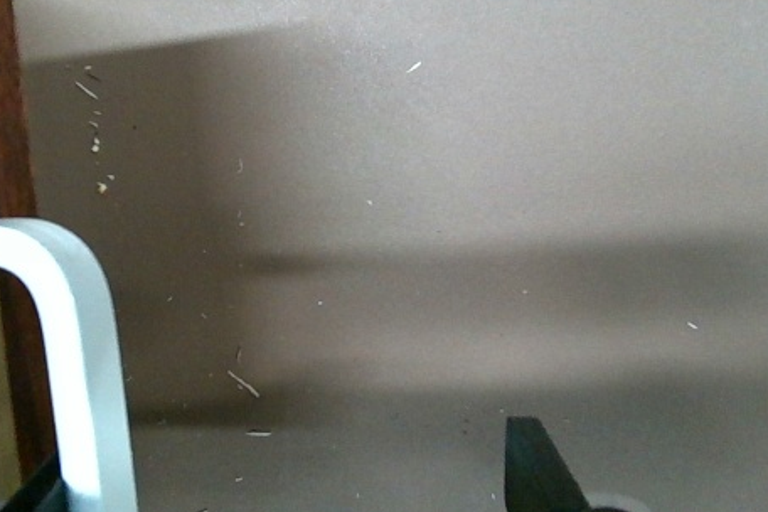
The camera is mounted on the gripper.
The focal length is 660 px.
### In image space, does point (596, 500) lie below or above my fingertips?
below

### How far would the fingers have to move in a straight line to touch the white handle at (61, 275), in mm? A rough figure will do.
79 mm

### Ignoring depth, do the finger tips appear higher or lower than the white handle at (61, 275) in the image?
lower

